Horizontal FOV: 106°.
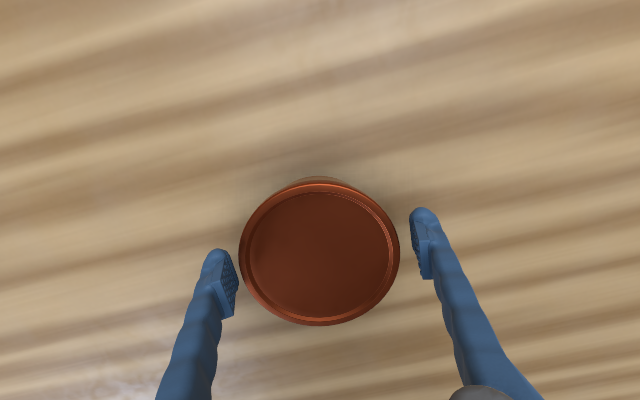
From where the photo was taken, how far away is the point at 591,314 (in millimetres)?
238

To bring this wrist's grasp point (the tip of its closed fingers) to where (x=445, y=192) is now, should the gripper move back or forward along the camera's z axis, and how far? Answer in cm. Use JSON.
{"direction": "forward", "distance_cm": 2.5}

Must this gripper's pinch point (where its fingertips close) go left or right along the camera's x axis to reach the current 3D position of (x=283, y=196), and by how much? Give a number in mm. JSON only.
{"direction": "left", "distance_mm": 22}

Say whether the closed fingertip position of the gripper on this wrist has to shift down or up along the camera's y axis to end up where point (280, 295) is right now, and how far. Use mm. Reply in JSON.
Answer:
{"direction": "down", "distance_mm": 31}

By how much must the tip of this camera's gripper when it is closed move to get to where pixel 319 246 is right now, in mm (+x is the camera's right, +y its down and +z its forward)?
(-1, -4, -19)

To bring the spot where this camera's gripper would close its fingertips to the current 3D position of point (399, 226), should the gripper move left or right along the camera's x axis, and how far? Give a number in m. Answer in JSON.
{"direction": "right", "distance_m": 0.067}

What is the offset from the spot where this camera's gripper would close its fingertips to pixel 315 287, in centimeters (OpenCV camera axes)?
(-0.4, 2.5, -1.0)

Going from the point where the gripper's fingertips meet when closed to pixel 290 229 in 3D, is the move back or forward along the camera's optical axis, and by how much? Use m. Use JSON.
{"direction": "back", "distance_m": 0.023}

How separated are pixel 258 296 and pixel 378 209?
0.10 m

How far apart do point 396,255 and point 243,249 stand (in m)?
0.10

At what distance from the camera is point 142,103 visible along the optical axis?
0.17 m

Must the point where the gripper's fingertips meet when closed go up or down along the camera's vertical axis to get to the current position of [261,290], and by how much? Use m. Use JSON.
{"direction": "down", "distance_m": 0.027}

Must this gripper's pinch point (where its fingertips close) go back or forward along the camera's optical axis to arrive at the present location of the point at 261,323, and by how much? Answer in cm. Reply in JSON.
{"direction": "forward", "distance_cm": 6.1}

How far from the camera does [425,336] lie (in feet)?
0.80

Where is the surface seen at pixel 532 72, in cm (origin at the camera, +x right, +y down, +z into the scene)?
(15.1, -9.1, 17.3)

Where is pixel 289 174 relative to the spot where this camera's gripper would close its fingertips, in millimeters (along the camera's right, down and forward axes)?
(-25, -54, 18)

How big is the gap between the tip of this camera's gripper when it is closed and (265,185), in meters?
0.07

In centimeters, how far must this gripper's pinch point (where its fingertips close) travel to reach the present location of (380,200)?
6.5

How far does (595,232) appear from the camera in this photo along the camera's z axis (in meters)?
0.21

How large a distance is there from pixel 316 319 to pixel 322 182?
0.10 meters
